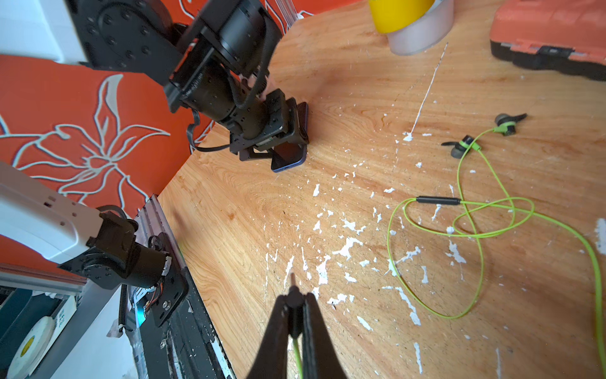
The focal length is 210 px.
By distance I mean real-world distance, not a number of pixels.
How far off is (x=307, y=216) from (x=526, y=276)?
8.53 inches

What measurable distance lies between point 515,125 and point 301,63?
470 millimetres

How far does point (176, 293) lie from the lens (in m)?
0.36

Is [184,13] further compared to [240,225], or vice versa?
[184,13]

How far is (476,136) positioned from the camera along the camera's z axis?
235 mm

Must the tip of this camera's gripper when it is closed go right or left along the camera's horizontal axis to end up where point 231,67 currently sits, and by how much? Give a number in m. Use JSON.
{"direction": "left", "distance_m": 0.075}

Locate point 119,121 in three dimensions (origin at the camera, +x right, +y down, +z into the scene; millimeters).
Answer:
(-468, -156, 556)

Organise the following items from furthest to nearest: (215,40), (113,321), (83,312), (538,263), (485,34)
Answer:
(83,312) → (113,321) → (485,34) → (215,40) → (538,263)

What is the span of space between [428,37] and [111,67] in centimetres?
41.8

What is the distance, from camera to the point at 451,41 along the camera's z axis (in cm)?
32.3

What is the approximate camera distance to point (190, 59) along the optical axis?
227 mm

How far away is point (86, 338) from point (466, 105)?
804 millimetres

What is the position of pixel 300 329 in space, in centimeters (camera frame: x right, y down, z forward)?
(0.1, 5.5, 8.8)

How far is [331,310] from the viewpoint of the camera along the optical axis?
0.23 m

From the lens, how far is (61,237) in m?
0.27

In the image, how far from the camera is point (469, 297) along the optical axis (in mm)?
175

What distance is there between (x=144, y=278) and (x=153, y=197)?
13.49 inches

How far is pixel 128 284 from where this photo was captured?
362 mm

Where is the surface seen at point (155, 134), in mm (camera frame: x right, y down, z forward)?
(-411, -138, 614)

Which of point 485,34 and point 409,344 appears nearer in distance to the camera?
point 409,344

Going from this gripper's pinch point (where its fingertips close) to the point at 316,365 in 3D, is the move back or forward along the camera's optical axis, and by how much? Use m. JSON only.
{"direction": "back", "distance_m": 0.036}

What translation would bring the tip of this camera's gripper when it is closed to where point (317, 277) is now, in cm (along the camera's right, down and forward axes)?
(2.4, 5.1, 15.8)

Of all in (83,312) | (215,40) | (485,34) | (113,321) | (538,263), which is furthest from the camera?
(83,312)

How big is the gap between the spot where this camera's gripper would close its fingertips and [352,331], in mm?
149

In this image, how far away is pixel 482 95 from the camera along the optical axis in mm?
255

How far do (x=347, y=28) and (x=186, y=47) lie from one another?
0.45m

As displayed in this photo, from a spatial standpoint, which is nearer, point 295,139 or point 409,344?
point 409,344
